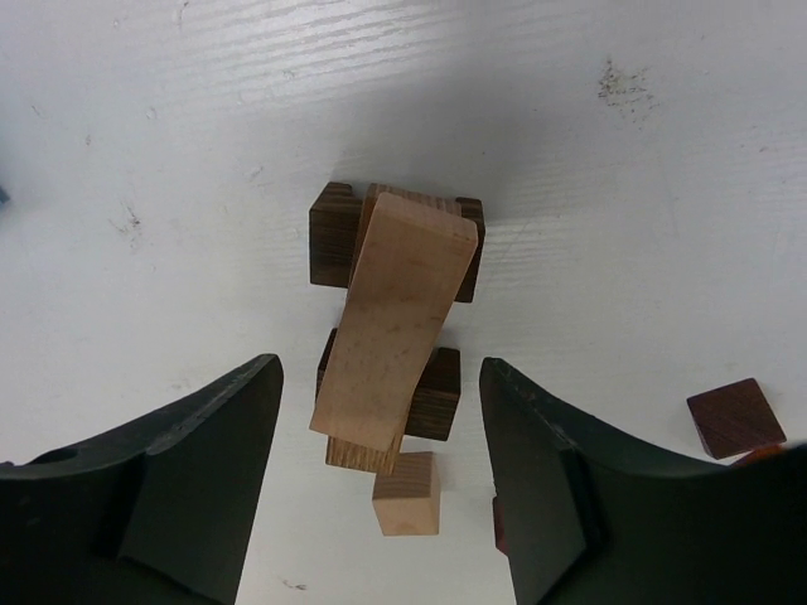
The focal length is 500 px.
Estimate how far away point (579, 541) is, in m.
0.069
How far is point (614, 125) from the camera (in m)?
0.170
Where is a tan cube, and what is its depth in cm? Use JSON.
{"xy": [405, 494], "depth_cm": 24.2}
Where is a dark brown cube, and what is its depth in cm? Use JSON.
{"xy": [735, 421], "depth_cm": 21.9}
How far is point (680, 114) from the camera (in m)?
0.166
